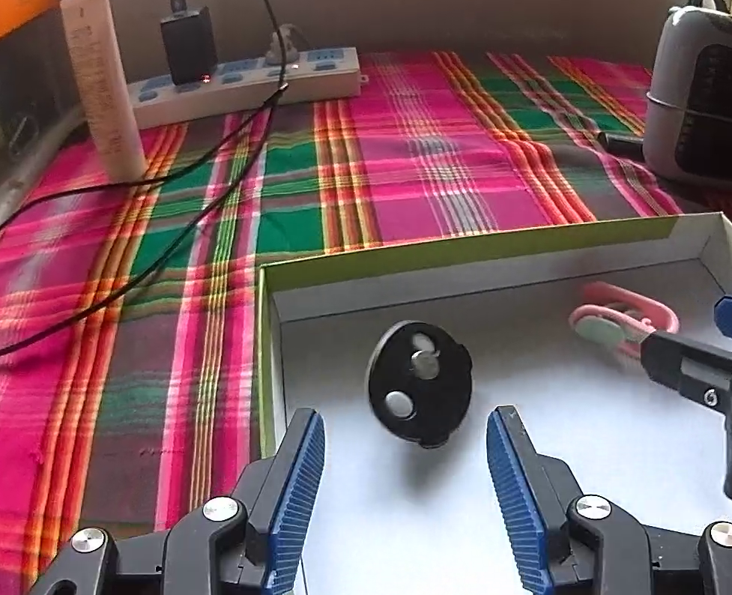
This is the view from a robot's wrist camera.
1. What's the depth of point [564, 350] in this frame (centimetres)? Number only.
18.6
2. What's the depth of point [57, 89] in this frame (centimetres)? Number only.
42.8
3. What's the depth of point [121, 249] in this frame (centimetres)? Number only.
24.9
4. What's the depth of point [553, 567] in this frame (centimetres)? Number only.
6.4
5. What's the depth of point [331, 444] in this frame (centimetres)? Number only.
16.4
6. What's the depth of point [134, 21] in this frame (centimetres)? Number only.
42.0
